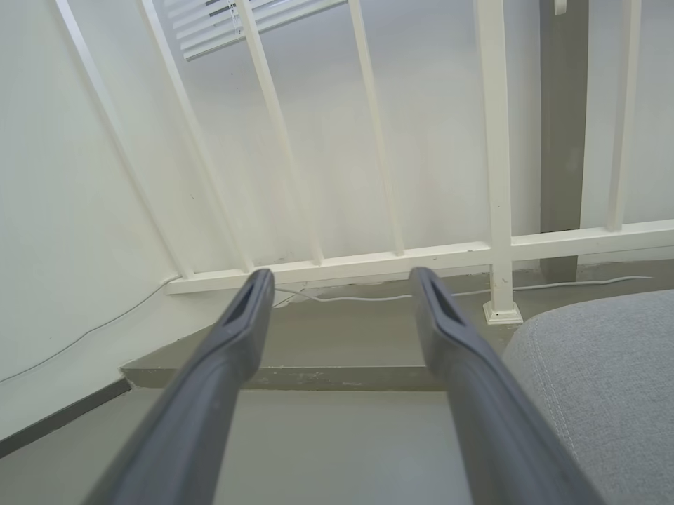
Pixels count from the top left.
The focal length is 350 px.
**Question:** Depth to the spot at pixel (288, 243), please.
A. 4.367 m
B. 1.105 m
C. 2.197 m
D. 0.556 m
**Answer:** B

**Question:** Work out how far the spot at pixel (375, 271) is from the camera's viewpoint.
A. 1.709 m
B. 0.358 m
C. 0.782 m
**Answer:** C

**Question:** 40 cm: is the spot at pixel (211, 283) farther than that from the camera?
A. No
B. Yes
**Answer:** B

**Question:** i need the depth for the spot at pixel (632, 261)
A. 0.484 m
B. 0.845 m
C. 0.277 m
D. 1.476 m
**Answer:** B

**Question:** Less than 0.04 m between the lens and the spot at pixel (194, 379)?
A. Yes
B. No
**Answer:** B

